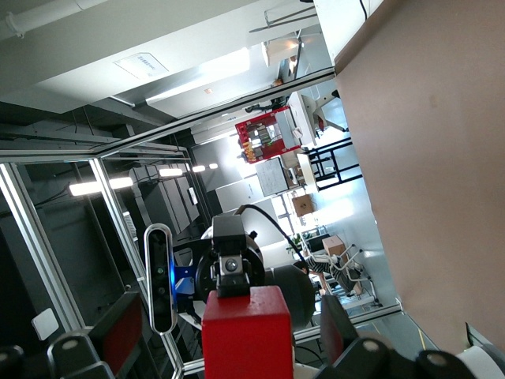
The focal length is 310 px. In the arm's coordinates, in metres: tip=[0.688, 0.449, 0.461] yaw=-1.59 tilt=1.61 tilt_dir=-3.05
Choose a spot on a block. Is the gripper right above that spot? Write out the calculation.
Block: at (246, 332)
Going straight down, the gripper lands at: (234, 302)
Offset right in the image ≈ 0.011 m
Offset up in the image ≈ 0.011 m, after correcting for the viewing angle (in raw pixels, the point is below the landing spot)
Image right, in the arm's axes = (cos(yaw), sin(yaw)) = (cos(-1.59), sin(-1.59)) = (-0.019, -1.000)
Image up, in the arm's axes = (-sin(yaw), cos(yaw)) = (1.000, -0.019)
Move = offset right * image right + offset up * image up = 0.011 * (-0.019, -1.000) + 0.011 * (1.000, -0.019) = (0.011, -0.011) m
Target = tip + move = (0.688, 0.449) + (0.011, -0.011) = (0.699, 0.438) m
Length of the move = sqrt(0.011^2 + (-0.011)^2) = 0.016 m
Lined up (within 0.02 m)? 0.016 < 0.02, so yes
